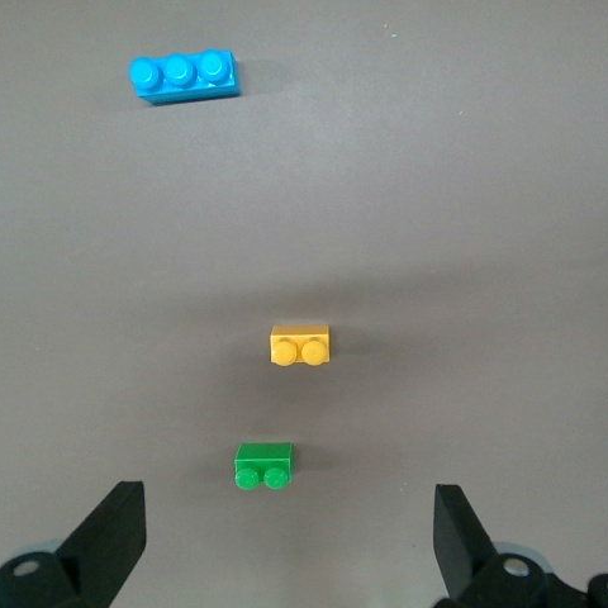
* **the green two-stud brick near (265, 465) width, estimated:** 46 millimetres
* **farther from viewpoint the blue three-stud brick near (183, 74) vs the yellow block near (300, 346):** The yellow block
* **longest side of the green two-stud brick near (265, 465):** 65 millimetres
* **the green two-stud brick near (265, 465) z-depth:** 550 millimetres
* **3D distance between the yellow block near (300, 346) and the blue three-stud brick near (183, 74):** 283 millimetres
